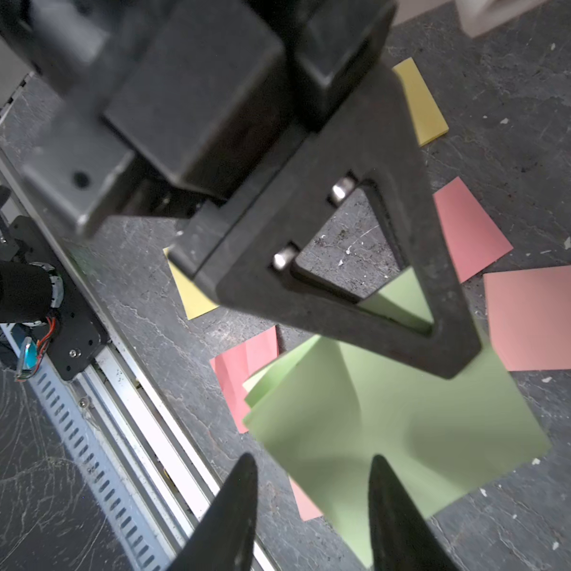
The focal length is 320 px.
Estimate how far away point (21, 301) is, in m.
0.330
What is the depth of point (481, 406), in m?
0.106
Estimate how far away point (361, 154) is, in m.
0.074
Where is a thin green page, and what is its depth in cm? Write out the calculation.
Pixel: (349, 405)
Edges: (295, 480), (495, 353)
Span in pixels = sqrt((495 - 295)**2 + (480 - 353)**2) = 237 px
True span ~ 7.9 cm
Distance = focal length * true span / span in pixels = 320 * 7.9 / 237 = 10.7 cm
